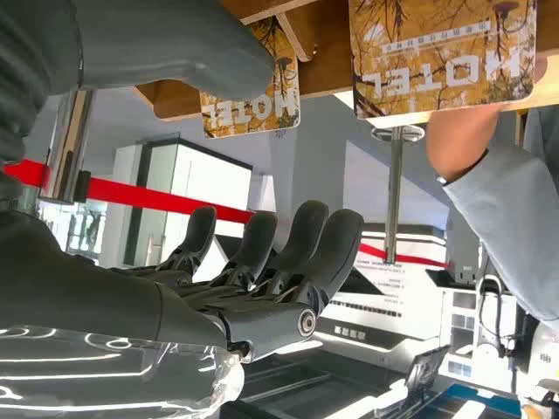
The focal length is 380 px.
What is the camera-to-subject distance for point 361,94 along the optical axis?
0.414 ft

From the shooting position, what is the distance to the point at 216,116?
0.539 feet

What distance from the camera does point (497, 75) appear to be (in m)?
0.104

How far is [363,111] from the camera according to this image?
0.416ft

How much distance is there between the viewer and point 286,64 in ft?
0.461

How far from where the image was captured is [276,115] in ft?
0.484

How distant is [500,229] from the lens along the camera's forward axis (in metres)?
0.487

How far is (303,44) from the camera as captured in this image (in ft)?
0.437

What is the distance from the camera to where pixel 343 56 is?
0.133 meters

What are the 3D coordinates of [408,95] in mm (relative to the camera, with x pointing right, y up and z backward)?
(40, 35, -118)
